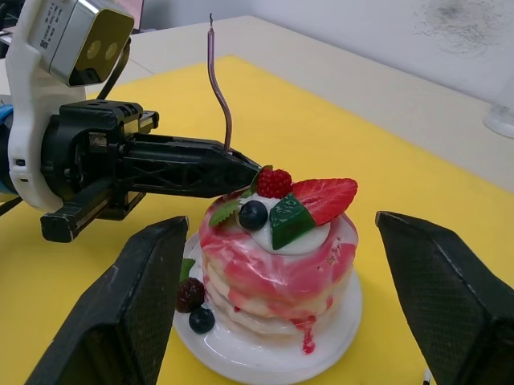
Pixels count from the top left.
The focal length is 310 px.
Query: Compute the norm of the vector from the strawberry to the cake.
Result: 3.8 cm
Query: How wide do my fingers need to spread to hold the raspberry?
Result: 1.8 cm
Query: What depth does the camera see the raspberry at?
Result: 15.8 cm
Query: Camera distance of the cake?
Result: 14.4 cm
